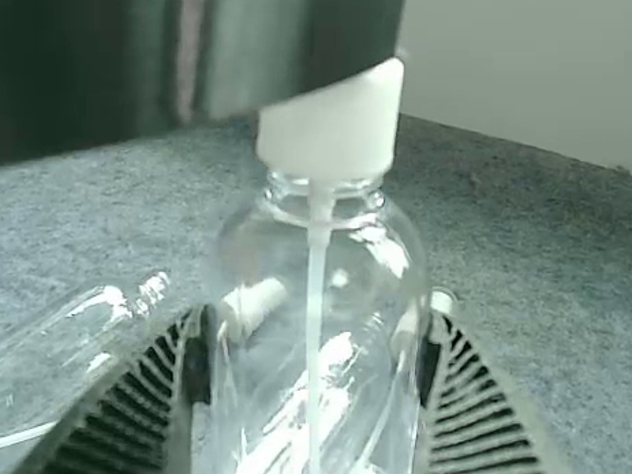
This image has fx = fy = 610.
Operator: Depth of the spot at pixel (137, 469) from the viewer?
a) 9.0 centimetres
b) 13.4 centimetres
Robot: a) 9.0 centimetres
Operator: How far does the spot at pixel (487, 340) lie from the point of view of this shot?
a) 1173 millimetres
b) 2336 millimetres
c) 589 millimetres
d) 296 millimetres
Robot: d) 296 millimetres
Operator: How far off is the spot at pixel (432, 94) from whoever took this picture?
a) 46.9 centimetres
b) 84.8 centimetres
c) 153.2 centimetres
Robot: a) 46.9 centimetres
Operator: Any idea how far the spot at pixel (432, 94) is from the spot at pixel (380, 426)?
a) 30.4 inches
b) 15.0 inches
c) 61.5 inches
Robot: b) 15.0 inches
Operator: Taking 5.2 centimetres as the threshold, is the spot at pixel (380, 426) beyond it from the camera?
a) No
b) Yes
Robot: b) Yes
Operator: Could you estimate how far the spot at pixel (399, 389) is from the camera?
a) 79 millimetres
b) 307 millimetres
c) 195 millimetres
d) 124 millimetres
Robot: d) 124 millimetres
